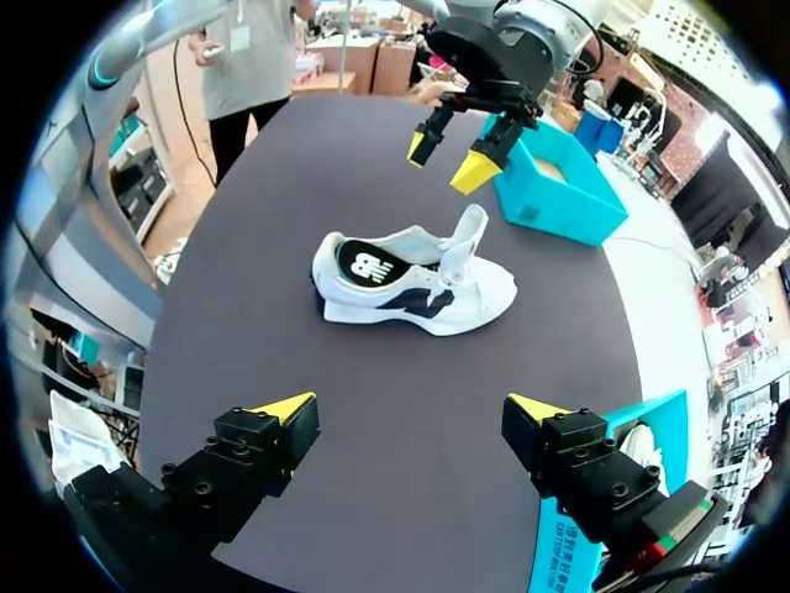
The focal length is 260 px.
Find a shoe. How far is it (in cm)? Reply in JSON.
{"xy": [407, 282], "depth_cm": 28.4}
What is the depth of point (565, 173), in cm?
65.0
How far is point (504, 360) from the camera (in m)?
0.372
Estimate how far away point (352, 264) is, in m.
0.291
